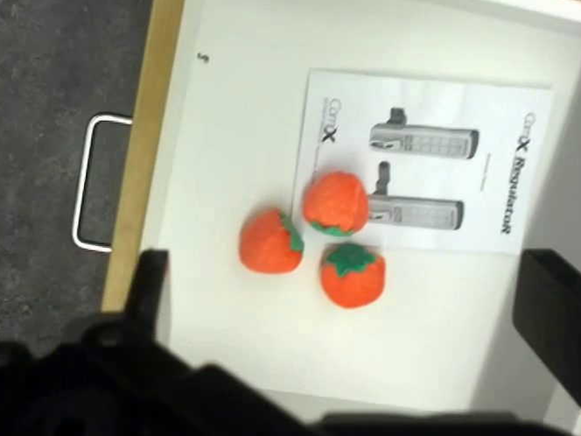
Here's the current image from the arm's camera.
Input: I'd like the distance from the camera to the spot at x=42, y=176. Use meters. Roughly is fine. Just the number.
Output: 1.22
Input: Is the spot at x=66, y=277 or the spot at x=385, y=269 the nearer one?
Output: spot at x=385, y=269
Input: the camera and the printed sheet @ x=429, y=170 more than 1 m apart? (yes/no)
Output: no
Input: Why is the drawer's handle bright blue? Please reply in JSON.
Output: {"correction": "The handle is not bright blue; it is silver-coloured metal."}
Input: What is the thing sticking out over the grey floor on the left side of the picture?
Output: It is a metal pull handle on the front of the drawer.
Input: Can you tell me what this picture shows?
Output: Looking down into an open white drawer, you can see three soft-looking orange-red items with green tops next to a printed paper, with dark gripper parts at the edges.
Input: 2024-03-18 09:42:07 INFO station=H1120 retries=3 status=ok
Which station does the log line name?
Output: The log line names station H1120.
